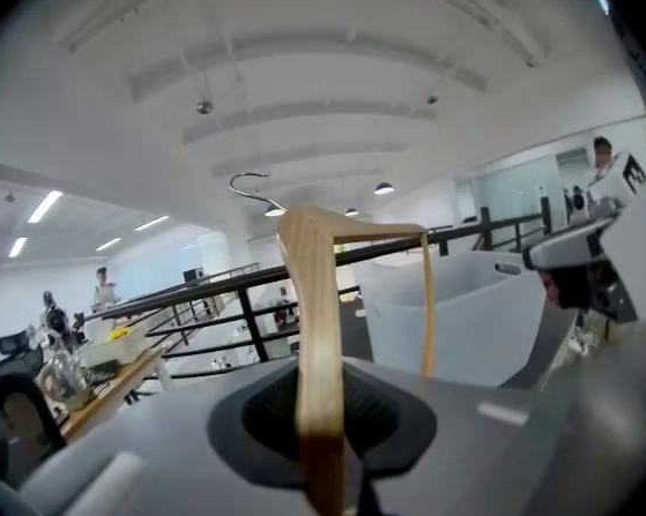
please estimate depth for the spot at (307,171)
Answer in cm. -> 504.0 cm
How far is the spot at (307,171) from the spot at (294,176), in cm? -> 44.8 cm
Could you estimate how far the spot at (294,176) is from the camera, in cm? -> 509.4 cm
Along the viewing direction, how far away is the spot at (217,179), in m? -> 4.064 m
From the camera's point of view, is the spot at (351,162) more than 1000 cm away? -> nope
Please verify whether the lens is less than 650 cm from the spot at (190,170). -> yep
